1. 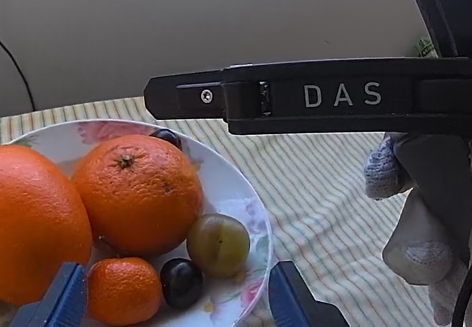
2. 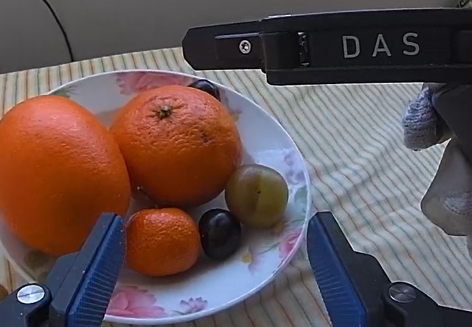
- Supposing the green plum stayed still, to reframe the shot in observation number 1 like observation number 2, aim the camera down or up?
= down
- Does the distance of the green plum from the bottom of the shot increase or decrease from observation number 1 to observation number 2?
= increase
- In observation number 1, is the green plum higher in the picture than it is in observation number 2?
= no
